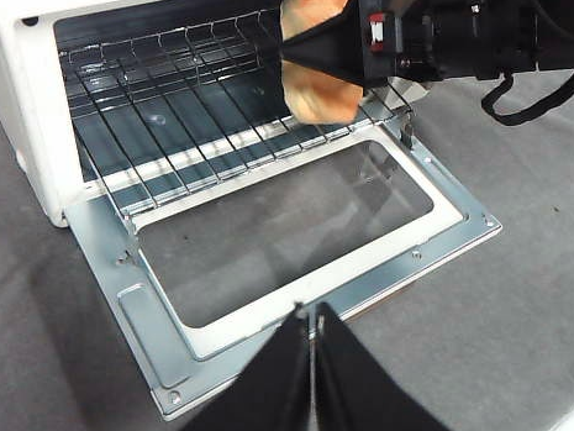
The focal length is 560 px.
Between pixel (557, 132) and pixel (519, 325), the greater distance from the camera belongs to pixel (557, 132).
Pixel (561, 301) lies at roughly 46 cm from the camera.
Seen from the camera, pixel (110, 240) lies at a depth of 38 cm.
The camera is separated from pixel (64, 159) by 35 cm.
The estimated distance from pixel (519, 325) to pixel (89, 335) is 32 cm.
Seen from the camera, pixel (89, 335) lies at a depth of 38 cm.
From the viewpoint of this photo, pixel (293, 142) is 48 cm away.
